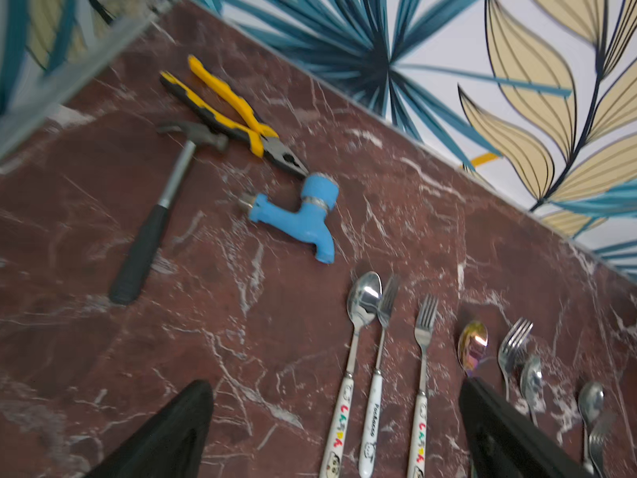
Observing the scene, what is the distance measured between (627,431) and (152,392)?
23.77 inches

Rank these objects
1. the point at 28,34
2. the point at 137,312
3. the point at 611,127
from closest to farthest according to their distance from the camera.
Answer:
the point at 137,312
the point at 28,34
the point at 611,127

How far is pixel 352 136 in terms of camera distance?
0.364 metres

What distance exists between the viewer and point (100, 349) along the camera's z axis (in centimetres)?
21.6

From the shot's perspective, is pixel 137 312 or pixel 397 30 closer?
pixel 137 312

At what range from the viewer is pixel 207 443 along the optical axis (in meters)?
0.216

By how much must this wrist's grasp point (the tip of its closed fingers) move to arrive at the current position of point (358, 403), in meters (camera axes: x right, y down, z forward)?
(0.033, 0.100, 0.164)

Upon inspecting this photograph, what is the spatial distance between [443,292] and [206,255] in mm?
278

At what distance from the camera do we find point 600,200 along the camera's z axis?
1.325 ft

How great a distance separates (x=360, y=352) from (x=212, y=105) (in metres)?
0.301

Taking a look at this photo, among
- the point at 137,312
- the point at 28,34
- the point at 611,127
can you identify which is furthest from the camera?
the point at 611,127

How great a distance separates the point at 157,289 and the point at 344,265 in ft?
0.584

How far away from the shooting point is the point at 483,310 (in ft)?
1.119

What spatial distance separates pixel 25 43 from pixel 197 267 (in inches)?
10.56

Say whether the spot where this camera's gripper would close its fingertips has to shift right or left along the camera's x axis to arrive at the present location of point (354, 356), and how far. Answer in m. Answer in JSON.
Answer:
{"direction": "right", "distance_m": 0.030}

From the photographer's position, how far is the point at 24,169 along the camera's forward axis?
239 mm

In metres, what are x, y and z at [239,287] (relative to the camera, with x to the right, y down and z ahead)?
(-0.074, 0.043, 0.260)

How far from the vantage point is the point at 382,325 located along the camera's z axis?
0.938 feet

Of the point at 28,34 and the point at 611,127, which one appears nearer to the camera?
the point at 28,34

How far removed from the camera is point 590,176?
0.378m

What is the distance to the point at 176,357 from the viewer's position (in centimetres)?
22.9

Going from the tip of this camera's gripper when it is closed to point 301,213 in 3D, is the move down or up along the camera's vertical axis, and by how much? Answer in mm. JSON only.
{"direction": "up", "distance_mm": 75}

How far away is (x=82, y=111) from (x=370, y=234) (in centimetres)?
31.0

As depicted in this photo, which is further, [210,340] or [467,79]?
[467,79]

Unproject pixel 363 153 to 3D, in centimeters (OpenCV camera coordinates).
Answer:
(6.3, -10.9, 36.1)

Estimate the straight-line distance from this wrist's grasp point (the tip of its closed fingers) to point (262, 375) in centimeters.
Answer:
17.0

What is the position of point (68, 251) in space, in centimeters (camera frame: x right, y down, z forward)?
(-20.0, 0.9, 23.0)
